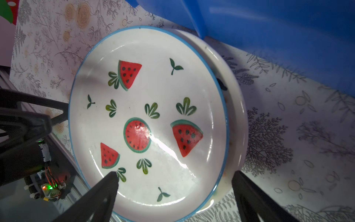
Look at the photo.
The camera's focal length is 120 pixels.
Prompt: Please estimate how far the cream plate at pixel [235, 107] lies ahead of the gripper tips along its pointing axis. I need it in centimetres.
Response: Approx. 3.7 cm.

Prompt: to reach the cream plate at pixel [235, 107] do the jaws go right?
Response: Yes.

